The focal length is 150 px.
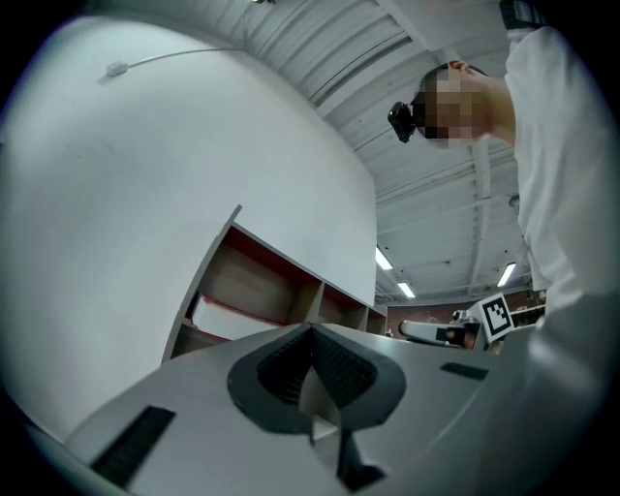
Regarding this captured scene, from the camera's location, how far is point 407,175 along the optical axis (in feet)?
5.075

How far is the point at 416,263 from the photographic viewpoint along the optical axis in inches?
114.06

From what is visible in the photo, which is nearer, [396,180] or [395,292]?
[396,180]

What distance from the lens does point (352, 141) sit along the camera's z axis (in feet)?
4.685

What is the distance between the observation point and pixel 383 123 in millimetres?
1159

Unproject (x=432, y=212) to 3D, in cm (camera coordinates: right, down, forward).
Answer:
(187.6, -54.5, 182.9)

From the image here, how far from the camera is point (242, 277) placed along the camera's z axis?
1.337ft

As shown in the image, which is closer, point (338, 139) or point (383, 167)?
point (338, 139)

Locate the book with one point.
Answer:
(232,315)

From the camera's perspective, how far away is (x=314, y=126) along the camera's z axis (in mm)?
1008

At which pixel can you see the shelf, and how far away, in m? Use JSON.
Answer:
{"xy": [232, 232], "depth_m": 0.325}

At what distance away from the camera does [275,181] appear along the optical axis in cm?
60.4

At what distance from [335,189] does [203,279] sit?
2.934 feet

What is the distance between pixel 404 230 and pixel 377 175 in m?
1.144

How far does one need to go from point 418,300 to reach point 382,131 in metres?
5.246

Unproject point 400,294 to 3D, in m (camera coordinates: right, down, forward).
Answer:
(3.048, 1.555, 4.364)

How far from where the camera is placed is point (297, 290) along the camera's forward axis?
1.688 ft

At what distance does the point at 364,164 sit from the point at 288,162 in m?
1.348

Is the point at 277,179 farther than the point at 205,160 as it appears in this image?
Yes
